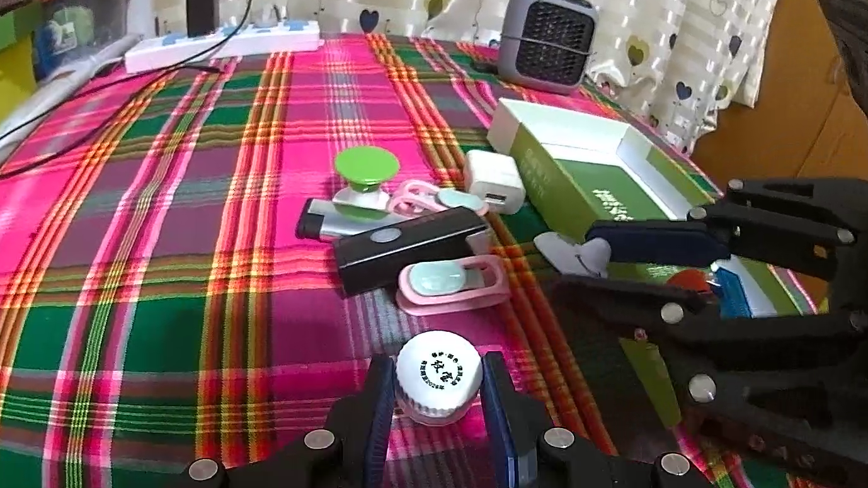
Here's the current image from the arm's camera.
Width across the white charger at x=492, y=178, please.

My estimate is 35 millimeters.

Measure the straight-line distance from the white charger at x=492, y=178 to the white ridged cap at x=439, y=371.

Roughly 139 millimeters.

between the grey fan heater at x=548, y=28 and the white ridged cap at x=439, y=371 which is further from camera

The grey fan heater lies farther out.

